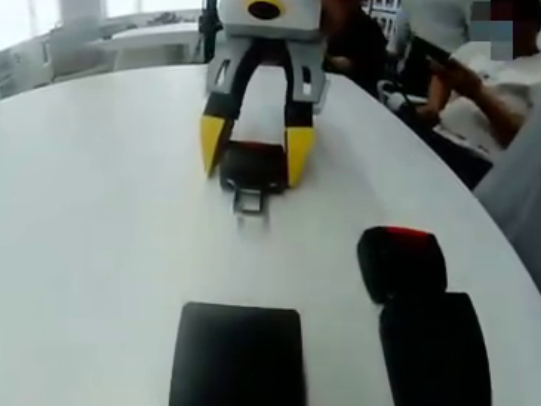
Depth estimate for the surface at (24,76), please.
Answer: Approx. 118.3 in
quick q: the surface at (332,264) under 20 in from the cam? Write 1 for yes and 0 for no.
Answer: 1
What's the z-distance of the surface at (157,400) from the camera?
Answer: Approx. 4.4 in
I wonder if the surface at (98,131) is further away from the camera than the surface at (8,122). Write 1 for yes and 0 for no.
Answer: 0
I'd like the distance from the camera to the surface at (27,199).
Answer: Approx. 8.8 in
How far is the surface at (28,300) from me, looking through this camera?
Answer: Approx. 5.6 in
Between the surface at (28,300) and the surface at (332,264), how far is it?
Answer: Approx. 7.6 in
